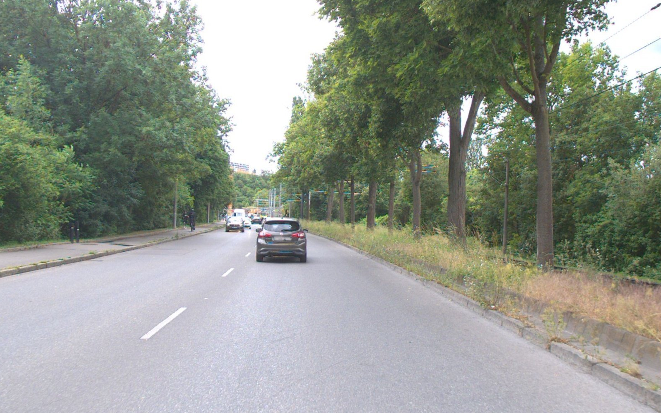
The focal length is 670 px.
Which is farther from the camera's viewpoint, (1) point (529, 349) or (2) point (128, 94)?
(2) point (128, 94)

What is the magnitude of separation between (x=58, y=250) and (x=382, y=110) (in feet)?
40.4

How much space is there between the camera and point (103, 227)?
34.7m

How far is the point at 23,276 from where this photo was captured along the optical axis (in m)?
15.7

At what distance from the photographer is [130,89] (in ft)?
118

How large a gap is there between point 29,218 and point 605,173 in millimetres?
33159

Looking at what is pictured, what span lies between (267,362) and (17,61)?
106 feet

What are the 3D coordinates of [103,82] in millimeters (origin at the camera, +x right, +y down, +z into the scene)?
(-11342, -5925, 34029)

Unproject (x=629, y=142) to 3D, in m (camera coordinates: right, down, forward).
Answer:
(19.29, -3.93, 43.17)

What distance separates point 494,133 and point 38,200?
41004mm

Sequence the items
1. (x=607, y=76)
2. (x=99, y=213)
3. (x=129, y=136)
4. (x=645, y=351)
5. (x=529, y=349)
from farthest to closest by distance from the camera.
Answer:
1. (x=607, y=76)
2. (x=129, y=136)
3. (x=99, y=213)
4. (x=529, y=349)
5. (x=645, y=351)

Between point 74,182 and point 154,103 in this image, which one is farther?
point 154,103

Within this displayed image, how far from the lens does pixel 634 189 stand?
34.9 metres

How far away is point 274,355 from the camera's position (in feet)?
24.4

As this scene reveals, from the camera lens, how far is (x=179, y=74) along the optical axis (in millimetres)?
41903

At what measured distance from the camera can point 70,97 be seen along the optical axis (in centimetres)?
3448

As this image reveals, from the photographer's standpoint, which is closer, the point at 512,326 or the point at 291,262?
the point at 512,326

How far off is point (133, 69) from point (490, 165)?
32.9 meters

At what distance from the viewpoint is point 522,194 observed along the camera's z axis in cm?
5149

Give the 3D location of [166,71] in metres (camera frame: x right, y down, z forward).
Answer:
(-8.58, -6.71, 35.54)

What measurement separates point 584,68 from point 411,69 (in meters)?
35.3

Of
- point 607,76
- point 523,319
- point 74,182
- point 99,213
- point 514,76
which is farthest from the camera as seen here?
point 607,76

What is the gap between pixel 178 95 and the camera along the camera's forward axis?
135 feet
